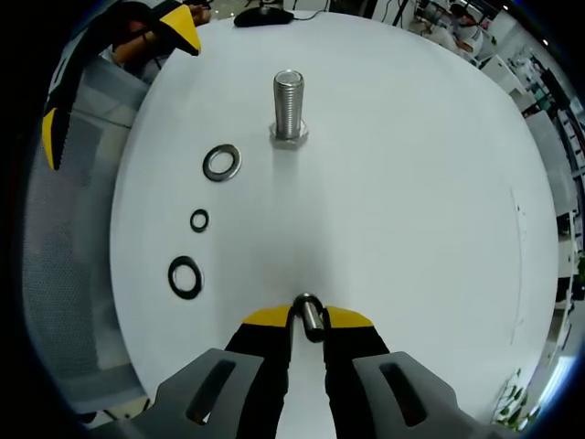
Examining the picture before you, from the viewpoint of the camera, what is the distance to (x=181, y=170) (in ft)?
0.485

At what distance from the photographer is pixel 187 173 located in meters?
0.148

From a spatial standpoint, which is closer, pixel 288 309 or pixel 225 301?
pixel 288 309

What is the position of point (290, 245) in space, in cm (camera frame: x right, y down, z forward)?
(-0.7, 1.6, 14.1)

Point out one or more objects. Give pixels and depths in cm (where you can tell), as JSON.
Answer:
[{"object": "large bolt", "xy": [289, 106], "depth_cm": 11.0}, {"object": "large washer", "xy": [223, 163], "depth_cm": 15.0}, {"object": "small bolt", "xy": [310, 315]}, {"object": "small washer", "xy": [198, 219], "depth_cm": 14.1}]

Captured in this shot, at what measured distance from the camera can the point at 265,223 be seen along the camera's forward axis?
0.143 metres

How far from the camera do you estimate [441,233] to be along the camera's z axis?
0.489 ft

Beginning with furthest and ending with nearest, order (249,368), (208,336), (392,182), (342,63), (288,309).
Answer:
(342,63) → (392,182) → (208,336) → (288,309) → (249,368)

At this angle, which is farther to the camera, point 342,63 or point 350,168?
point 342,63

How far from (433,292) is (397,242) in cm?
6.4

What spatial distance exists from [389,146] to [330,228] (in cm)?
10.1

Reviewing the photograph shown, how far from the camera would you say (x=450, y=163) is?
165 millimetres

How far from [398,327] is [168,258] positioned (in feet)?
0.664

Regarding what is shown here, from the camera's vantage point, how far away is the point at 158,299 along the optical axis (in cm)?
12.7

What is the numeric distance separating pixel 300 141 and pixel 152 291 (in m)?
0.185

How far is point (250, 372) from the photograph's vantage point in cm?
4.6

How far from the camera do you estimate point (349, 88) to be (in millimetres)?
173

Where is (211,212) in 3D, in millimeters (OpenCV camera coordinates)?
(-70, -9, 143)
